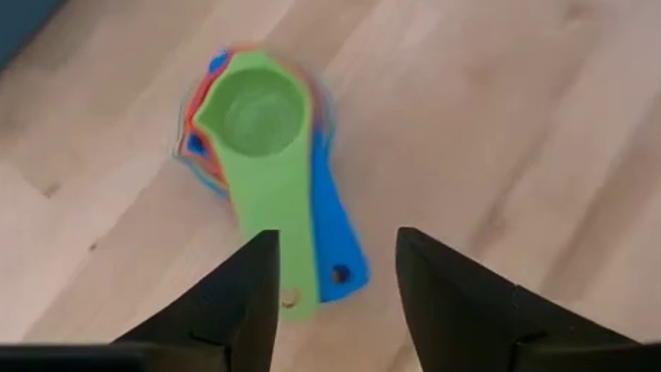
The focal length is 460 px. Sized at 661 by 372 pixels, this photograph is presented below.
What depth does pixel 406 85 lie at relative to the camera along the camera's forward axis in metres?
0.310

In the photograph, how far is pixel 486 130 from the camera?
30.3 centimetres

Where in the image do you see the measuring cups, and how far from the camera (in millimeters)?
(262, 148), 229 millimeters

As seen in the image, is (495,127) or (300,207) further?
(495,127)

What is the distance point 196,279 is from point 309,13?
7.79 inches

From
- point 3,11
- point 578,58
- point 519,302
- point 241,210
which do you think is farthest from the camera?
point 578,58

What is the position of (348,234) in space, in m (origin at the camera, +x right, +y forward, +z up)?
(0.008, 0.226, -0.024)

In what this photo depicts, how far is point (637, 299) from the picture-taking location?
281 millimetres

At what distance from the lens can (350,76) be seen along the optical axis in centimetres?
31.1

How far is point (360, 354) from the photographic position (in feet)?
0.883

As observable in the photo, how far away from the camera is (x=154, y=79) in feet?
1.009

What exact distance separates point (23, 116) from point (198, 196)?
140mm

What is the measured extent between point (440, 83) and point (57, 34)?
276 millimetres

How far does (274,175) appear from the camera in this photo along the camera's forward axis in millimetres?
217

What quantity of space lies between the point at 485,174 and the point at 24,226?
0.299 metres

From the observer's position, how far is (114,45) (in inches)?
12.32

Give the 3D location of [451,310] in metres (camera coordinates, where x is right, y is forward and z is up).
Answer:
(0.020, 0.079, -0.021)

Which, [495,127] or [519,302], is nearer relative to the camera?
[519,302]
